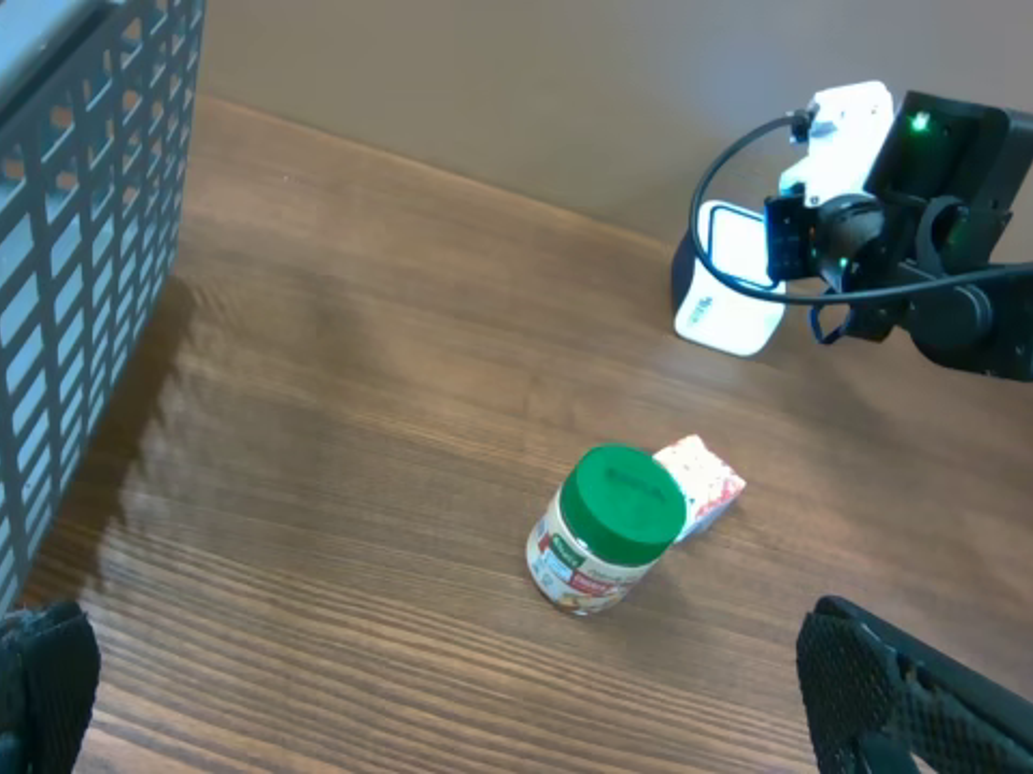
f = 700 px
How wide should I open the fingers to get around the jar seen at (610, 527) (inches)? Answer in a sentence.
A grasp on the jar seen at (610, 527) requires a jaw opening of about 2.4 inches.

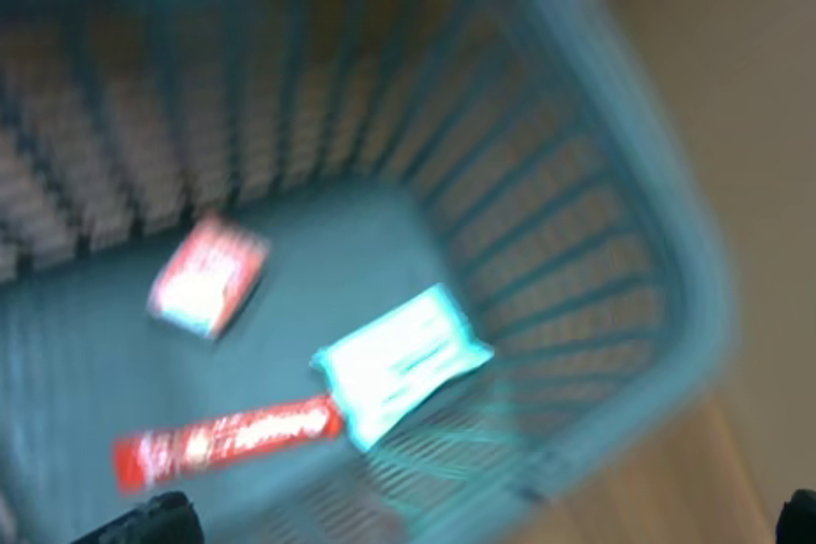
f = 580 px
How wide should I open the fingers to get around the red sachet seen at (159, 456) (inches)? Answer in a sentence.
A grasp on the red sachet seen at (159, 456) requires a jaw opening of about 1.3 inches.

